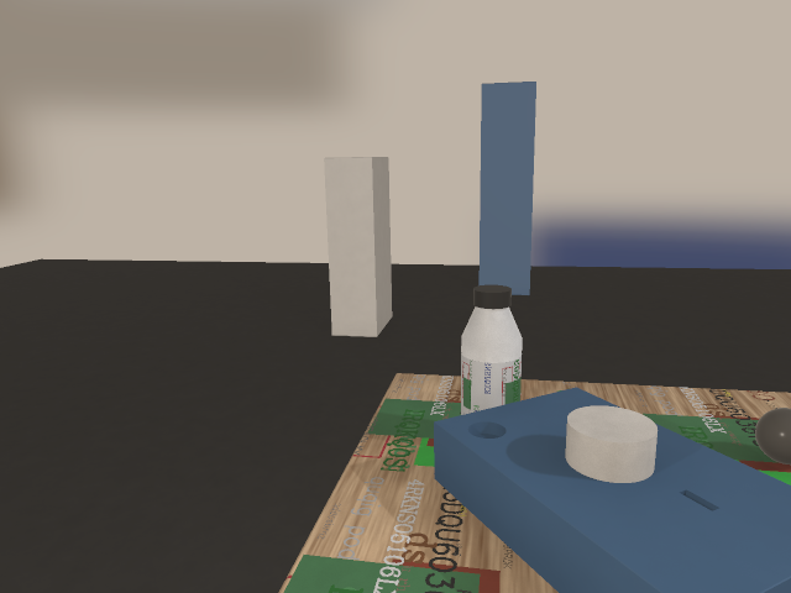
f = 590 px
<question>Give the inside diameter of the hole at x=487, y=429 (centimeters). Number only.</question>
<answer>2.7</answer>
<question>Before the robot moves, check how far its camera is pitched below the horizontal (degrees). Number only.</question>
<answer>13</answer>
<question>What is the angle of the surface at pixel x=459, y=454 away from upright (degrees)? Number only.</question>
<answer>0</answer>
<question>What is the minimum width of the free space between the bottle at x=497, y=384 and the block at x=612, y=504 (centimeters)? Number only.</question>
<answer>0.4</answer>
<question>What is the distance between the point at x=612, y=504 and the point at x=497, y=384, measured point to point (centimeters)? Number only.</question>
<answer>15.0</answer>
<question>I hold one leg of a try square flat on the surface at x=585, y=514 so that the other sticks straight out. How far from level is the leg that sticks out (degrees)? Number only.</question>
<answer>90</answer>
